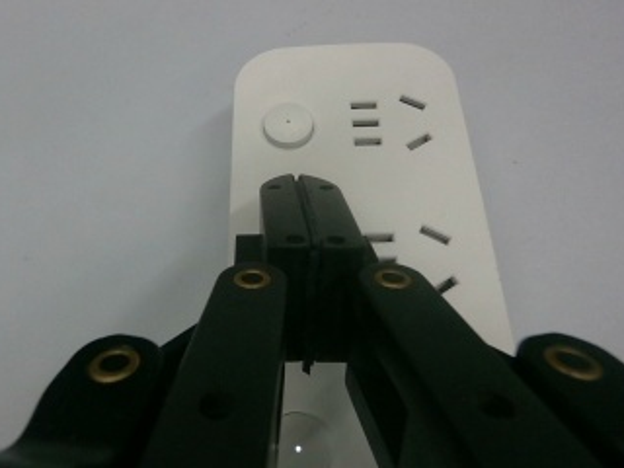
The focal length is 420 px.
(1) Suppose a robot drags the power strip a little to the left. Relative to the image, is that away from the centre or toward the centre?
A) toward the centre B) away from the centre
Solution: A) toward the centre
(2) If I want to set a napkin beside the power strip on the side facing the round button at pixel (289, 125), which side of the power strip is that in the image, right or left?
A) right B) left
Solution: B) left
